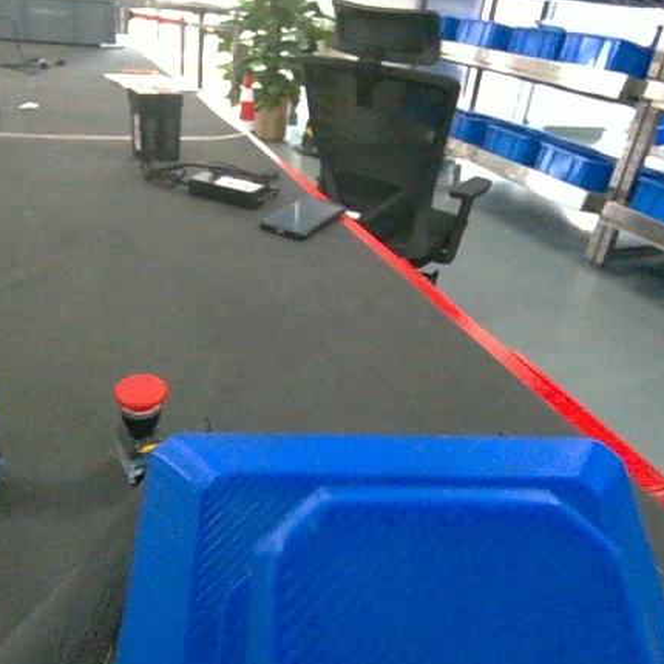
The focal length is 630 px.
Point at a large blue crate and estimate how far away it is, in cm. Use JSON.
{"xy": [386, 555], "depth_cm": 6.5}
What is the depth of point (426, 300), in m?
0.840
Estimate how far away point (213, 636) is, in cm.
6.5
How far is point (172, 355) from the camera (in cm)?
64.9
